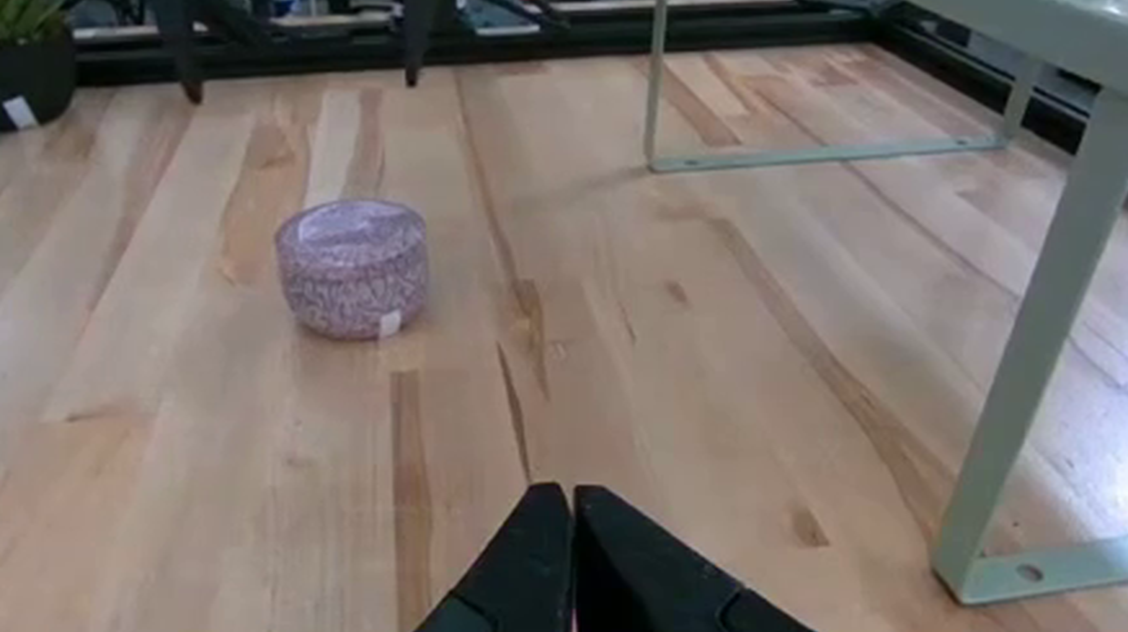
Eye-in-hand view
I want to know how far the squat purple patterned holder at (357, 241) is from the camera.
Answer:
Depth: 34 centimeters.
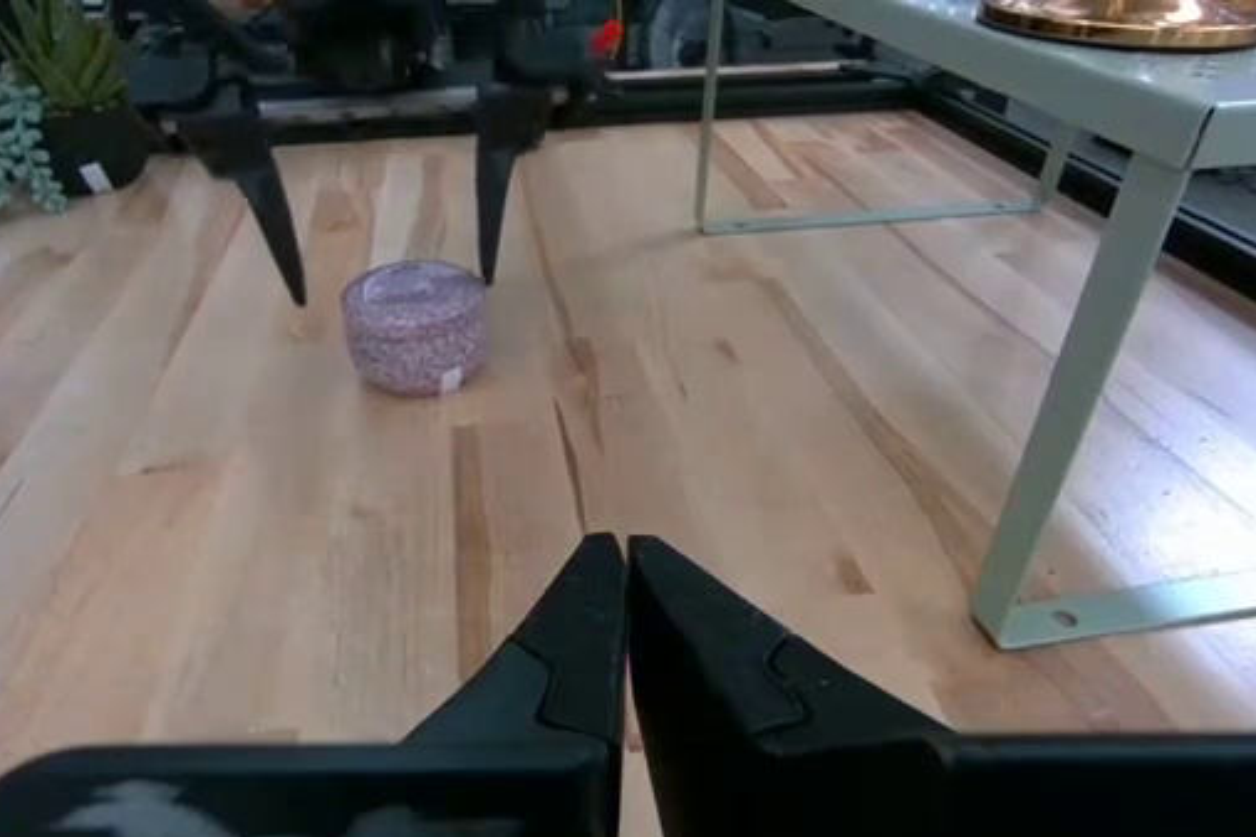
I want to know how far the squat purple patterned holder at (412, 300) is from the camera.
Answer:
Depth: 34 centimeters.
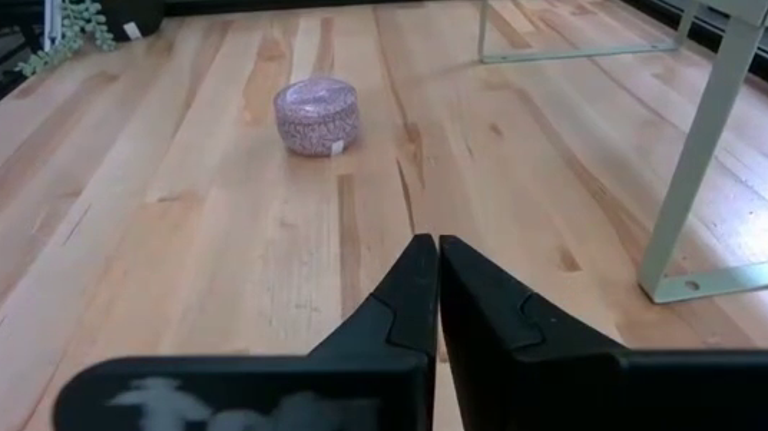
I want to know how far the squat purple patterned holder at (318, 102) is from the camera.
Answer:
Depth: 33 centimeters.
